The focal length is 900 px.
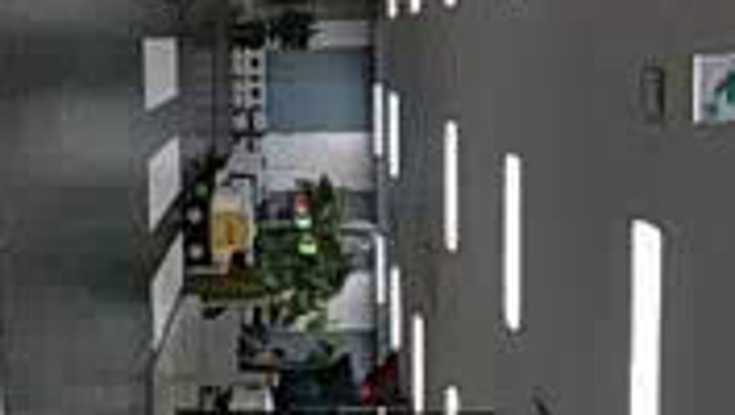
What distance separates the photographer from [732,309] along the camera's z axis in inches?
146.07

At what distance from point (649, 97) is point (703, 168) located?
512mm

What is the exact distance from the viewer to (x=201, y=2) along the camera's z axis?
27.574ft

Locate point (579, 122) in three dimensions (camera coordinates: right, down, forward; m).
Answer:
(1.149, -0.487, 5.245)

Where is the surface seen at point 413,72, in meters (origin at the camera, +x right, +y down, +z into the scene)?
(0.403, -1.273, 8.547)

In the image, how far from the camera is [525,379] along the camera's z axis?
6.47 m

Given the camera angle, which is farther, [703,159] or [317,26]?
[317,26]

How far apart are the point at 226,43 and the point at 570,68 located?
4215 millimetres

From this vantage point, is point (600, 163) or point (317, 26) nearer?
point (600, 163)

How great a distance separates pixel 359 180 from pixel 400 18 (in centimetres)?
162.4

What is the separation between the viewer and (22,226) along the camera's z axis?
351.4cm

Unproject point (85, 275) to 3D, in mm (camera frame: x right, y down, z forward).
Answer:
(-1448, 357, 4506)

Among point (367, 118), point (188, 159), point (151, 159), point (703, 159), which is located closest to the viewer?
point (703, 159)

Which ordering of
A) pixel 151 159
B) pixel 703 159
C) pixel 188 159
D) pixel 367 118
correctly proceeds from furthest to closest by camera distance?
1. pixel 367 118
2. pixel 188 159
3. pixel 151 159
4. pixel 703 159

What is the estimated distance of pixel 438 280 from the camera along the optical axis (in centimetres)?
878.6

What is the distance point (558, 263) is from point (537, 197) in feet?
1.86

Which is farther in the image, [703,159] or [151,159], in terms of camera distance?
[151,159]

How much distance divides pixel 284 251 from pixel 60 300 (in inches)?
170.99

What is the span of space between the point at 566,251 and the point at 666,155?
1474 mm

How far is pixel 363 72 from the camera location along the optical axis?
28.940 feet

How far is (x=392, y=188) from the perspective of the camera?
28.648 feet

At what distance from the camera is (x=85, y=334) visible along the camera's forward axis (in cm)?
449.5

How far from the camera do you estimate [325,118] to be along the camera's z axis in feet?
28.98
